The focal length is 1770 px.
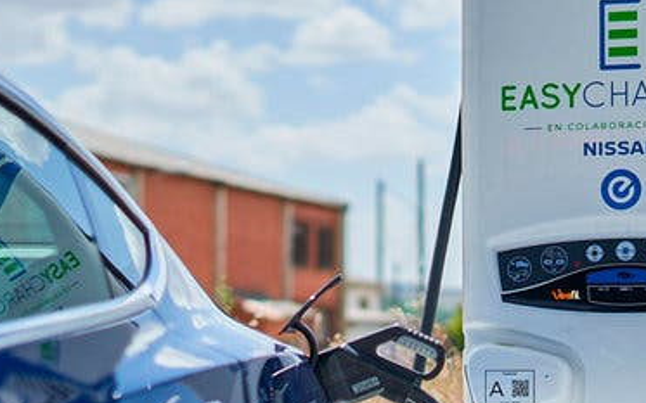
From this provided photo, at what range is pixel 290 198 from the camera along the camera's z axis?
41.1 m

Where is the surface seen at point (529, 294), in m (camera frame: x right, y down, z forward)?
(0.55, 0.25, 4.70)

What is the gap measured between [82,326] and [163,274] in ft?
1.60

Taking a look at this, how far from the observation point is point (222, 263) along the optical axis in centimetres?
3678

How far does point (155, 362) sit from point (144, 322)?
0.09m

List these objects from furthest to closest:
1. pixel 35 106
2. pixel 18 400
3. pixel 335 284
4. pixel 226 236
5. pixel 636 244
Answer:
1. pixel 226 236
2. pixel 636 244
3. pixel 335 284
4. pixel 35 106
5. pixel 18 400

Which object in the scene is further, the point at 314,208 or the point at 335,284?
the point at 314,208

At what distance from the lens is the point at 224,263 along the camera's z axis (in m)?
36.8

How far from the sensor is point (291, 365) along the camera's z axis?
3.28 m

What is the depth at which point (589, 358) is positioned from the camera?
4618 millimetres

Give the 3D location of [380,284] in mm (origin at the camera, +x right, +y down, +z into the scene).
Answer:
(2092, 3043, 64860)

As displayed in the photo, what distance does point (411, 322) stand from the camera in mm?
8650

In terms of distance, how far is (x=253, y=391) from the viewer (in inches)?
120

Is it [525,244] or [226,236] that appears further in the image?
[226,236]

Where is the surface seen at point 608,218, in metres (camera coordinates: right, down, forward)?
(0.74, 0.04, 4.59)

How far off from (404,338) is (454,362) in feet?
21.8

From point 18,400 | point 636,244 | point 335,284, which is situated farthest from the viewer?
point 636,244

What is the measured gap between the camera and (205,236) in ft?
119

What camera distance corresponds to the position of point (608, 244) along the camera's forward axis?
4.59 metres

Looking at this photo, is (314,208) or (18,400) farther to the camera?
(314,208)

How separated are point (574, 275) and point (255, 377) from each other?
1.75m

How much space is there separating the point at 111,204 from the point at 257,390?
407 mm

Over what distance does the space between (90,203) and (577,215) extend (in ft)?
6.53
